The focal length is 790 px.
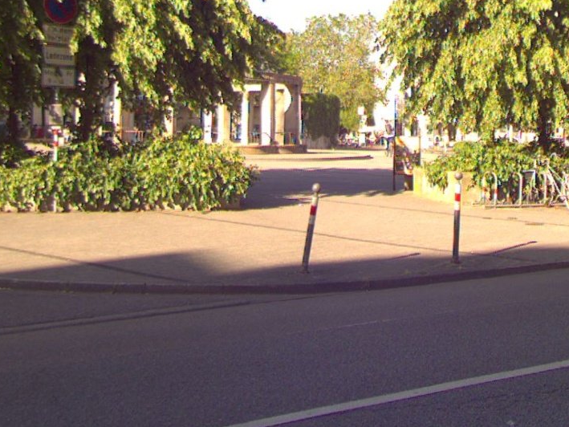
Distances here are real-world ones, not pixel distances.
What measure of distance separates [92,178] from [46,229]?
2.65 metres

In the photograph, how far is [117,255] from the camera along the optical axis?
9.43 m

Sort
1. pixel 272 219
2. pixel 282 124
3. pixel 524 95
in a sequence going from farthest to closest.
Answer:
pixel 282 124 > pixel 524 95 > pixel 272 219

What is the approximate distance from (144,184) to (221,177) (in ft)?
4.38

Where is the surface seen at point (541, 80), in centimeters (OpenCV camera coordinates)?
(510, -251, 1515)

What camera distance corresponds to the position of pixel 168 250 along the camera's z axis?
9.81 m

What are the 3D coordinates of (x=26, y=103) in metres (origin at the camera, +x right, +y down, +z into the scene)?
(-4.58, -1.92, 14.40)

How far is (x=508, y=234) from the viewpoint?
37.1ft

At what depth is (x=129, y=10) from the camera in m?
13.4

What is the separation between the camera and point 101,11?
1339 cm

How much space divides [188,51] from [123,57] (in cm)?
183

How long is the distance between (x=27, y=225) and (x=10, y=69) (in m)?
3.97

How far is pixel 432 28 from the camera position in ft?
55.0

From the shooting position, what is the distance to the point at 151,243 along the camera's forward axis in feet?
34.0

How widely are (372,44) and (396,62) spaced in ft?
3.33

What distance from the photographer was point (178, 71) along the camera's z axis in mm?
14046

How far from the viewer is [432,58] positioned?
52.3 feet

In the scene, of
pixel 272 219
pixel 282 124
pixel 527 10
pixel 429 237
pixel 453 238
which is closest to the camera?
pixel 453 238

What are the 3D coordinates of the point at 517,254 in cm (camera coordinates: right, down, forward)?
(290, 50, 974)

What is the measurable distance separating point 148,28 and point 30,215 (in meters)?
3.61

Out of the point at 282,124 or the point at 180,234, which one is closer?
the point at 180,234

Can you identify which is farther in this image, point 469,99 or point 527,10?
point 469,99

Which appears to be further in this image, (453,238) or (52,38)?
(52,38)
